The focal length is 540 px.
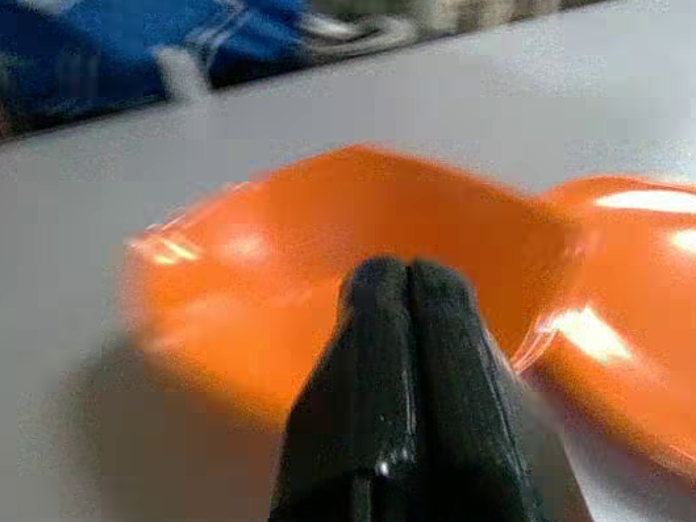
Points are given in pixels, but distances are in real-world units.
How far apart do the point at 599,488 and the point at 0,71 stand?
2.143 ft

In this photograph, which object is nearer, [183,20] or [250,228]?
[250,228]

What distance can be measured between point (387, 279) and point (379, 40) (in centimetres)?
75.5

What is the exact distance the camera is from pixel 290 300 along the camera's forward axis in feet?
0.931

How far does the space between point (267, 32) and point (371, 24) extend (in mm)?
205

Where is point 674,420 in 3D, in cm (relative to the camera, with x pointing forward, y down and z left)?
(20.5, 6.1, -12.5)

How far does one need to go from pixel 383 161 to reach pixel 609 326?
0.485ft

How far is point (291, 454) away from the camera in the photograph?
6.5cm

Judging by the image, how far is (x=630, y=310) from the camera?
260 mm

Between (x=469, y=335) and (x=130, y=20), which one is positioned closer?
(x=469, y=335)

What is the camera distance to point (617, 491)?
0.632 feet

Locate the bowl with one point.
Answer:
(329, 259)

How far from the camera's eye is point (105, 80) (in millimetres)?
570

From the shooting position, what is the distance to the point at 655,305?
0.263m

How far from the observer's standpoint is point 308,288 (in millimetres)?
291

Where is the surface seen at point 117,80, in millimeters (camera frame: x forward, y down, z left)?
(568, -191, 244)

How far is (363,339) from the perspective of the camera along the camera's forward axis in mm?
70

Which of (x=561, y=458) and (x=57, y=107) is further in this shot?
(x=57, y=107)
